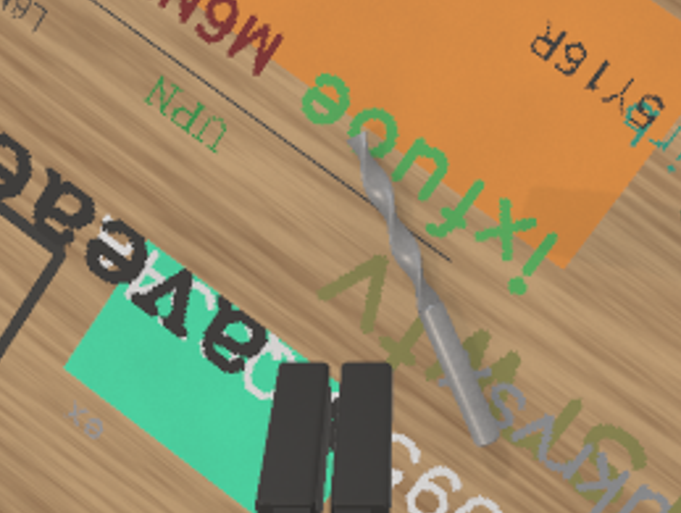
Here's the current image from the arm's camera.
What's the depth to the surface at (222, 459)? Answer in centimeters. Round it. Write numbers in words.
twenty-two centimetres
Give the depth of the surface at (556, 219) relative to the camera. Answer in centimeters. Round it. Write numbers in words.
nineteen centimetres
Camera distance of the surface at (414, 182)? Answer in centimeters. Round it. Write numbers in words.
twenty centimetres
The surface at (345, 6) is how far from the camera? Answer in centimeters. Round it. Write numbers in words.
twenty centimetres
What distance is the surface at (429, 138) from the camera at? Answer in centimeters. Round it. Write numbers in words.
twenty centimetres
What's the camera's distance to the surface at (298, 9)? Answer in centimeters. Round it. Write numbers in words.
twenty centimetres
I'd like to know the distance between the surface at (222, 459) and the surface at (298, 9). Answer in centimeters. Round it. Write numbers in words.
ten centimetres
